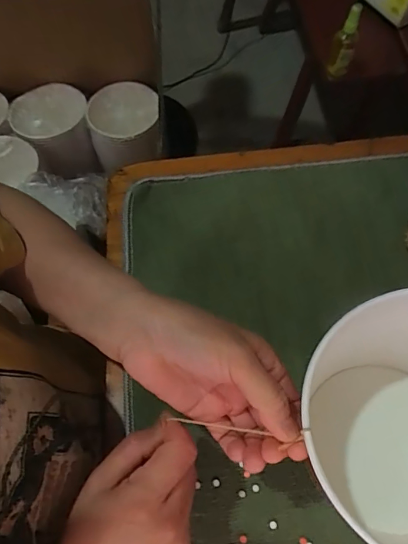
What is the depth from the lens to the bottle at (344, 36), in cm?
81.4
